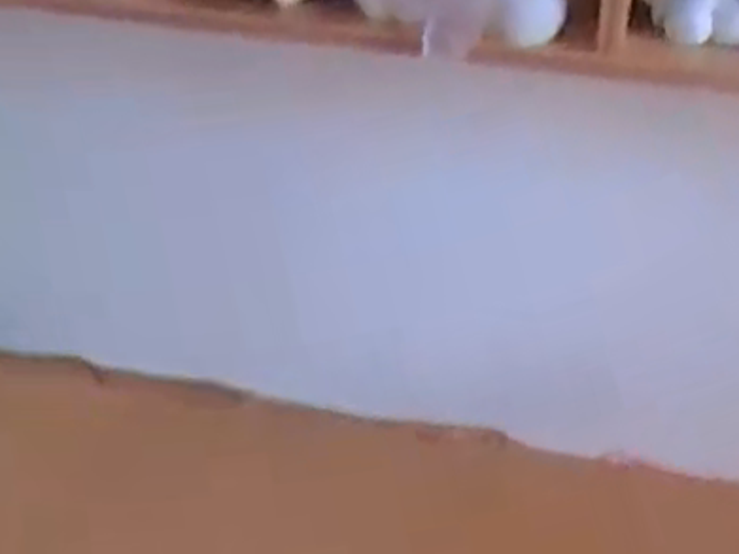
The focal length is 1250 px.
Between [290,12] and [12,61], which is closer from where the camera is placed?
[290,12]

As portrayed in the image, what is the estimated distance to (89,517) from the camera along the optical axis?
95.7 centimetres

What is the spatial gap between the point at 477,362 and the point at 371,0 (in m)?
0.367

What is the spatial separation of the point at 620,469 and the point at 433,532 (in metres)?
0.183

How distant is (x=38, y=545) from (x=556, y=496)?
1.318 feet

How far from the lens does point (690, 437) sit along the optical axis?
3.400 ft

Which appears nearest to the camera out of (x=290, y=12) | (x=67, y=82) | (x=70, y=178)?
(x=290, y=12)

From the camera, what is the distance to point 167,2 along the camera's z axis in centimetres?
86.3

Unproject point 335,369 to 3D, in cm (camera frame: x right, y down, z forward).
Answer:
(-3.1, 8.5, 114.2)

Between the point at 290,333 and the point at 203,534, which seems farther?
the point at 290,333

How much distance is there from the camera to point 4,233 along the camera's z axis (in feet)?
3.637

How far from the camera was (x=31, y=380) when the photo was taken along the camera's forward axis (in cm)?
116.8

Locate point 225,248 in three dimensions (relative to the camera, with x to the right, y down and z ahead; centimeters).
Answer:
(-12.1, -2.4, 105.8)

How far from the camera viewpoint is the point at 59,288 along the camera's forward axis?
1146mm

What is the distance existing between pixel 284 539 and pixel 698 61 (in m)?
0.467

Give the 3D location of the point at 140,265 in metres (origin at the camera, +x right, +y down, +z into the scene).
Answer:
(-0.202, -0.010, 1.105)

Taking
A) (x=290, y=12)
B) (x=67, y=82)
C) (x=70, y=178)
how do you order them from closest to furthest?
(x=290, y=12) < (x=67, y=82) < (x=70, y=178)

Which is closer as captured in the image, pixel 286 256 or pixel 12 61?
pixel 12 61

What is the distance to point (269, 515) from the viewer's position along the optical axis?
95.3 cm

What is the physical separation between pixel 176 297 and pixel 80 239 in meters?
0.099

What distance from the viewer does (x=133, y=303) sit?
3.749 ft

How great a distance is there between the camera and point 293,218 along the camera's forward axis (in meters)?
1.006

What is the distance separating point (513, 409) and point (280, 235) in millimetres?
257
